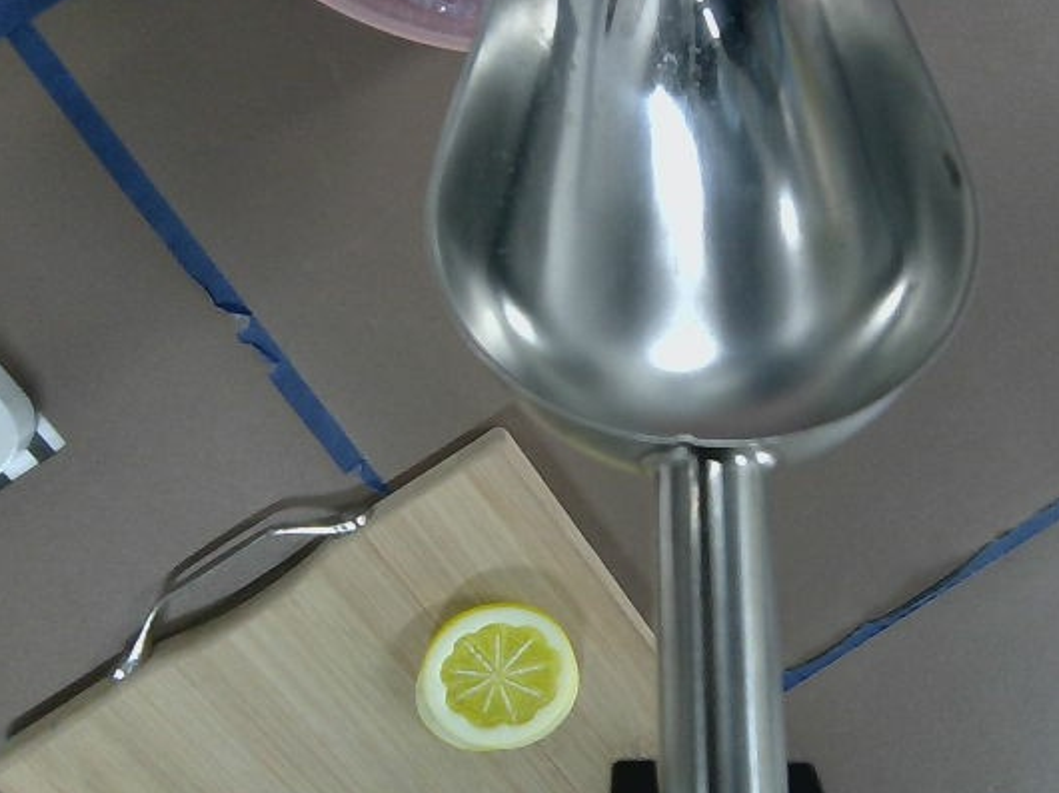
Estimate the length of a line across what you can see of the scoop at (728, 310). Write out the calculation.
True size: about 6.8 cm
Endpoints: (526, 398), (971, 205)
Size in pixels = sqrt((971 - 526)^2 + (398 - 205)^2) = 485 px
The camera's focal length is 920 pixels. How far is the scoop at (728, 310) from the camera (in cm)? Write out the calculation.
Depth = focal length * true size / size in pixels = 920 * 6.8 / 485 = 12.9 cm
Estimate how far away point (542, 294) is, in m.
0.12
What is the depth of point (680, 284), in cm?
12.0
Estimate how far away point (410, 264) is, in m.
0.35
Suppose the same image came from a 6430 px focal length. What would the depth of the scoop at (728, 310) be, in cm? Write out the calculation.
Depth = focal length * true size / size in pixels = 6430 * 6.8 / 485 = 90.2 cm
